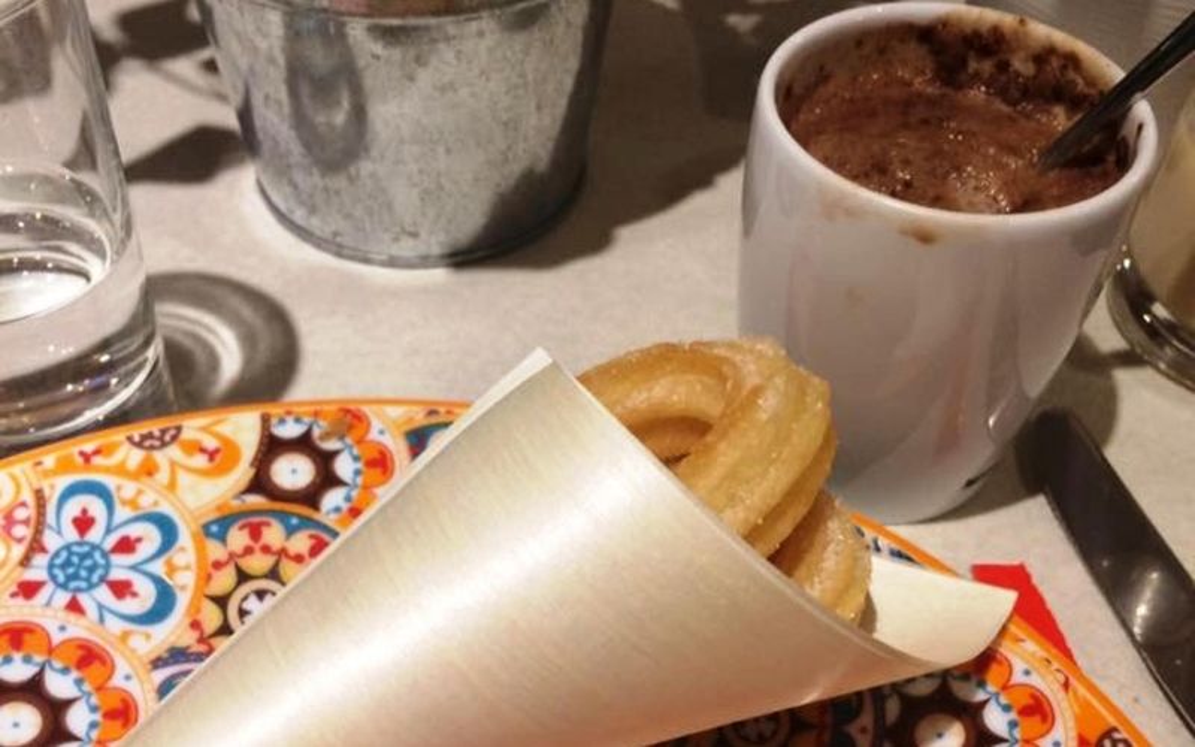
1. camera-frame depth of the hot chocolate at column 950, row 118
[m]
0.439 m.
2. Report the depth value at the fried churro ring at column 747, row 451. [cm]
35.9 cm.
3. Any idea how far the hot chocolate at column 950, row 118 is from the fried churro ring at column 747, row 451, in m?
0.116 m.
